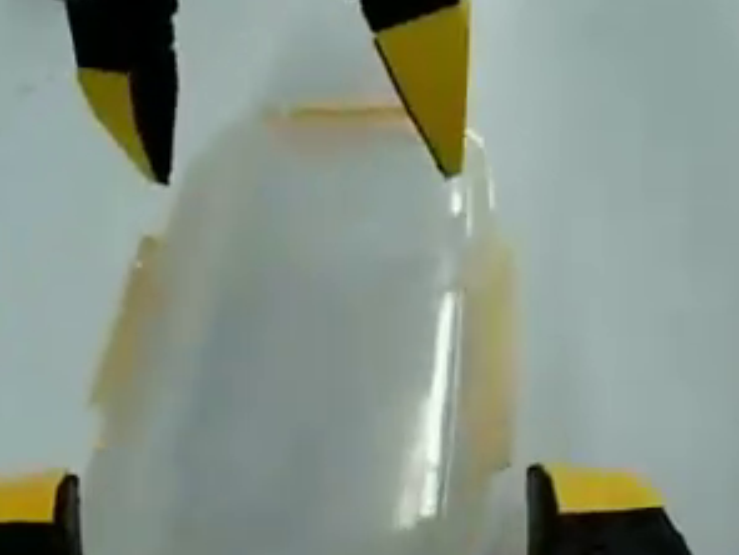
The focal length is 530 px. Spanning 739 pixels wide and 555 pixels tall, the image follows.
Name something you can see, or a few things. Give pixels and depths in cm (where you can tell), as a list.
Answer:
- clear plastic food container (293, 391)
- white counter (687, 228): 22.2 cm

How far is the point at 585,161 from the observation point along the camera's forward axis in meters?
0.248

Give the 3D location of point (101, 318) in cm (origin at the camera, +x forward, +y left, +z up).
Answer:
(23.2, 12.8, -2.2)

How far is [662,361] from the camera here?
19.5 cm

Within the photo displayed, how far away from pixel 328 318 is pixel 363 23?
0.686 feet

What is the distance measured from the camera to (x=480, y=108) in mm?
272

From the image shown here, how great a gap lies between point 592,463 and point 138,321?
20.4cm

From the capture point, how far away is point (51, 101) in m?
0.330

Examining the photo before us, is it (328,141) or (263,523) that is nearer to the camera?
(263,523)

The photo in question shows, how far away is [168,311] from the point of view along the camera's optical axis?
0.231 meters

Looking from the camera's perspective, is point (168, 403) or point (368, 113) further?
point (368, 113)

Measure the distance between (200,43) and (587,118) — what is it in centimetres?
26.1

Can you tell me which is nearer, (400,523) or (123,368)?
(400,523)

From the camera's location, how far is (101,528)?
0.183 m

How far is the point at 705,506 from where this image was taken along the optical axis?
163 mm

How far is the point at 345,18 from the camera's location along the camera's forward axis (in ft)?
1.075

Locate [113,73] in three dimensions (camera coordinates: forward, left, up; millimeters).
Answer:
(131, 73, 58)

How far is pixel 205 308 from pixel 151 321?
0.028 metres
